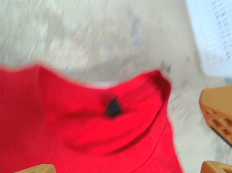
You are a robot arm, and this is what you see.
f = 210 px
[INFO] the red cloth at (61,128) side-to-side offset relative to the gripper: 4.4 cm left.
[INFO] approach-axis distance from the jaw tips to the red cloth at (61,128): 5.1 cm.
